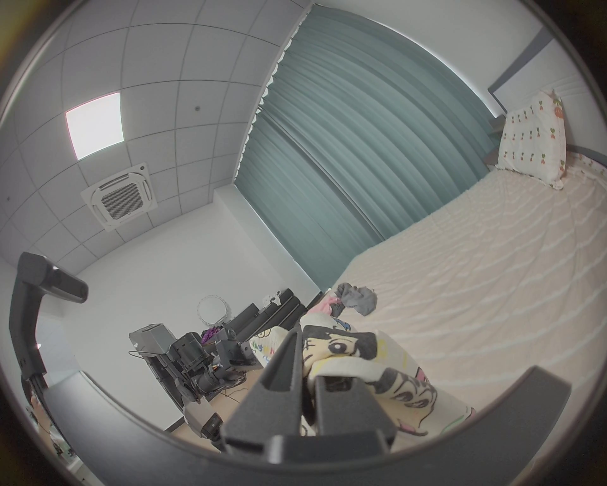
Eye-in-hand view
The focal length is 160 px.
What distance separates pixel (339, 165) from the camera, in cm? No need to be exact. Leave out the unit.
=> 173
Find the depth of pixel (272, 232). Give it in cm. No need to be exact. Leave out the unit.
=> 310
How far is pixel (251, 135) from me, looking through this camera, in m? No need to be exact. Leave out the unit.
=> 2.27
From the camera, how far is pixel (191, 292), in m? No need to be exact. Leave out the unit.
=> 2.28
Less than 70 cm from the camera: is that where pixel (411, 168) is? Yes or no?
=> No
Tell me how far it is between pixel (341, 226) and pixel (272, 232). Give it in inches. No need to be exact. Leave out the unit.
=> 58
